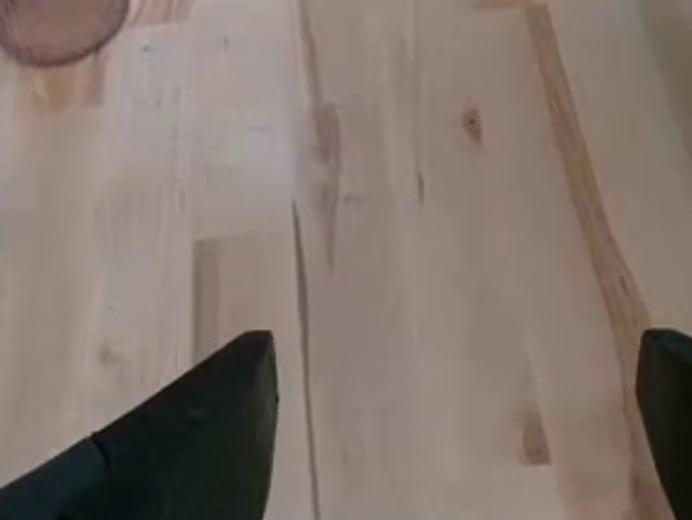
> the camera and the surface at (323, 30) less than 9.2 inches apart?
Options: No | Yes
No
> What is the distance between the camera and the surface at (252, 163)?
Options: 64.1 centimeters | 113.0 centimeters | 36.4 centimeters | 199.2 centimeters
36.4 centimeters
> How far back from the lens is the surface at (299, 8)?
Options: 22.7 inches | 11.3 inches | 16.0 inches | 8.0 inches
16.0 inches
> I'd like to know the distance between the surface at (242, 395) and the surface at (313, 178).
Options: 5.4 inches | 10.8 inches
10.8 inches
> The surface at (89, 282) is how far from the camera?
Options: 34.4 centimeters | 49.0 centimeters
34.4 centimeters
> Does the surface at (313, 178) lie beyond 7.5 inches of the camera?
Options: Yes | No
Yes
